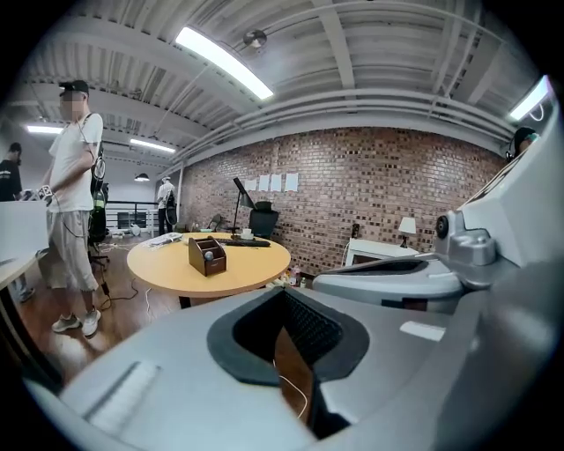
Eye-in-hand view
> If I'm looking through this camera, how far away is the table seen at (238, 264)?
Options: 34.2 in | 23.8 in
23.8 in
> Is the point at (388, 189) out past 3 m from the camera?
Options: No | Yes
No
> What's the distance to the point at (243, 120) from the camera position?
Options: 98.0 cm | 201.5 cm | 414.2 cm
201.5 cm
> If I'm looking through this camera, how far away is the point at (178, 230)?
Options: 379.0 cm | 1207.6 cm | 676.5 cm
379.0 cm
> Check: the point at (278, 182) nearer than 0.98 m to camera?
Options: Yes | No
No
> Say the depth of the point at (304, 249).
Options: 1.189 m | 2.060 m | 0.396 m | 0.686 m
2.060 m
